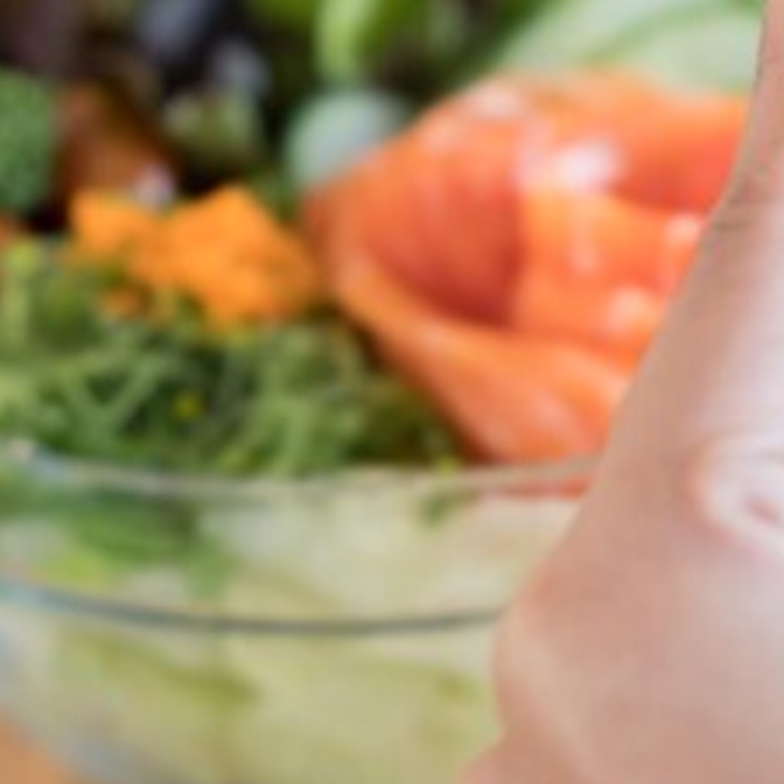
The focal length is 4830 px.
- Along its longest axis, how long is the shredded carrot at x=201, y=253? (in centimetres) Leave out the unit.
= 4.7
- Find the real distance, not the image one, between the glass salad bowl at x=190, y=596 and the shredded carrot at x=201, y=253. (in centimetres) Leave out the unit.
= 7.6
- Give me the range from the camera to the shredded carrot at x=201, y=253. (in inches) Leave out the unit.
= 33.8
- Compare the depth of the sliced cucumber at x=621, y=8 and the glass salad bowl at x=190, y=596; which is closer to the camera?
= glass salad bowl
